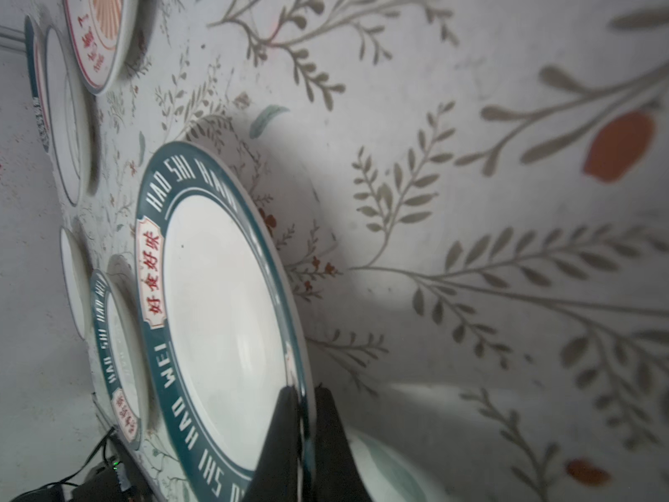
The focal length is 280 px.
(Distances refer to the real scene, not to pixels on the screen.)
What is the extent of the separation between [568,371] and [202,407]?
187 millimetres

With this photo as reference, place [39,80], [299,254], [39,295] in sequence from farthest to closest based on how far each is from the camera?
[39,295], [39,80], [299,254]

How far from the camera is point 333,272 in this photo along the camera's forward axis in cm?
9.7

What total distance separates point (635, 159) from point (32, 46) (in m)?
0.69

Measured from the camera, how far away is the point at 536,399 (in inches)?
2.64

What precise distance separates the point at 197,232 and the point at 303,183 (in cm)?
7.4

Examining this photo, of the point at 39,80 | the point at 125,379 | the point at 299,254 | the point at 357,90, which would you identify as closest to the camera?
the point at 357,90

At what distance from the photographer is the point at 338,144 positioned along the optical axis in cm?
8.8

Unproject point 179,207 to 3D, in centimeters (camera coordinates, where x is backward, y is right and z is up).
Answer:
(-14.1, -8.3, 2.2)

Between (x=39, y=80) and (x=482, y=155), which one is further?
(x=39, y=80)

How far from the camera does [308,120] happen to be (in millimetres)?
94

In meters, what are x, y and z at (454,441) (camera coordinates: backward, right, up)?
(-0.080, 0.032, -0.048)

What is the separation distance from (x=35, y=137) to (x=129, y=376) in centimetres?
61.5

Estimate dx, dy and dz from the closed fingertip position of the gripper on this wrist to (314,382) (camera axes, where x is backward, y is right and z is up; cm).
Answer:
(-1.6, 0.2, 0.0)

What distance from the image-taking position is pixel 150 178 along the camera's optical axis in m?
0.14

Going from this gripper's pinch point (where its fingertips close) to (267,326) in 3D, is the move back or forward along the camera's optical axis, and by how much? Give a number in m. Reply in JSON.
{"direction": "forward", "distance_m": 0.023}

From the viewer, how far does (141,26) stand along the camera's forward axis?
164 millimetres

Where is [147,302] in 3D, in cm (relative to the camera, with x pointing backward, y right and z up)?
(-18.7, -13.3, -3.4)

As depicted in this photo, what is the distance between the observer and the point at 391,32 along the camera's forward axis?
0.07 meters

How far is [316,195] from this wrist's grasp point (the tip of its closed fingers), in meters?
0.07

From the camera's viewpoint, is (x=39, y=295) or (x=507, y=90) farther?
(x=39, y=295)

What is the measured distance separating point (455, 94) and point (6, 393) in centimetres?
84.5

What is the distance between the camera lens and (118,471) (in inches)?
14.54

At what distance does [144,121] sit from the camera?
0.599ft

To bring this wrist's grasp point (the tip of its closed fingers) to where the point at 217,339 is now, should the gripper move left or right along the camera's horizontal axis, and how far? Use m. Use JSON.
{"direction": "left", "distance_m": 0.054}

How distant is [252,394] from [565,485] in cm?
11.5

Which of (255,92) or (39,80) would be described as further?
(39,80)
